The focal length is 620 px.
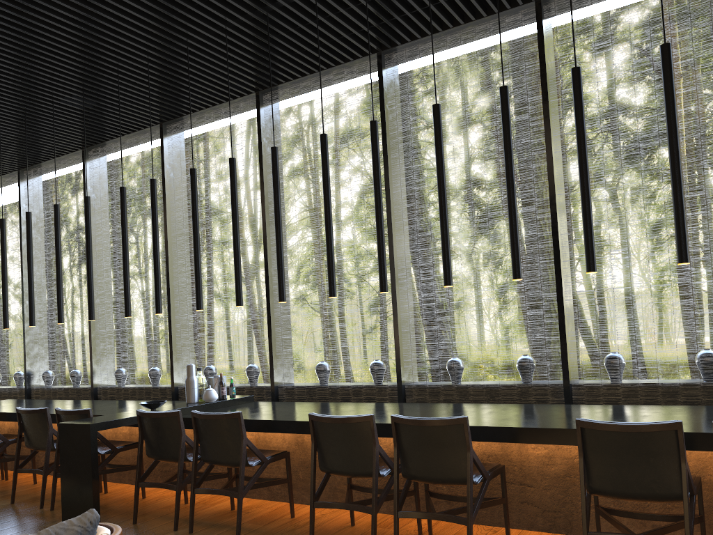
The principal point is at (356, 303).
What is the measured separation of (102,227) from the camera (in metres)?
8.04

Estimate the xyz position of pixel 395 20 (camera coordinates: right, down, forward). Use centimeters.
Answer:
(37, -263, 572)

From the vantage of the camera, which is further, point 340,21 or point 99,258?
point 99,258

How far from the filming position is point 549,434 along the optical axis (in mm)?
3475

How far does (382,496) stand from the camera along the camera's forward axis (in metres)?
3.59

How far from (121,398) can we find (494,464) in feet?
18.5

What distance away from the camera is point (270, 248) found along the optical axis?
6.57 m

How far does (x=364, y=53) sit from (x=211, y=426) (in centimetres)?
379

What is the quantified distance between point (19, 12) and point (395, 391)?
442 centimetres

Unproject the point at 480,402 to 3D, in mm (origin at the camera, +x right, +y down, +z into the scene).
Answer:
(1080, 859, 5356)

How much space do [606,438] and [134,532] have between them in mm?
3217

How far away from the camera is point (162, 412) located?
441 centimetres

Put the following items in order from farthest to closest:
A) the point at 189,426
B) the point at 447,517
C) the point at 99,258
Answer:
1. the point at 99,258
2. the point at 189,426
3. the point at 447,517

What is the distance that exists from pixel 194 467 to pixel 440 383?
7.56 feet

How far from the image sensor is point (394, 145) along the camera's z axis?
19.4 feet

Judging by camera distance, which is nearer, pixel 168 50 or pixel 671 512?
pixel 671 512

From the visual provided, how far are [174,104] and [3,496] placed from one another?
4317 millimetres

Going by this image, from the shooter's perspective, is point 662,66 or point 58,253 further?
point 58,253

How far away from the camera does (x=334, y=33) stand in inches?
216

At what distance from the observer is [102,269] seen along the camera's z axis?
26.4ft

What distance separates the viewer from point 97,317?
26.5 feet

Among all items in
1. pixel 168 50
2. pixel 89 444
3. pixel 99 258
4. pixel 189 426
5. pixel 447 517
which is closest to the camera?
pixel 447 517

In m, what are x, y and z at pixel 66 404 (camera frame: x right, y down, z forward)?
(-3.21, 1.11, 6.83)
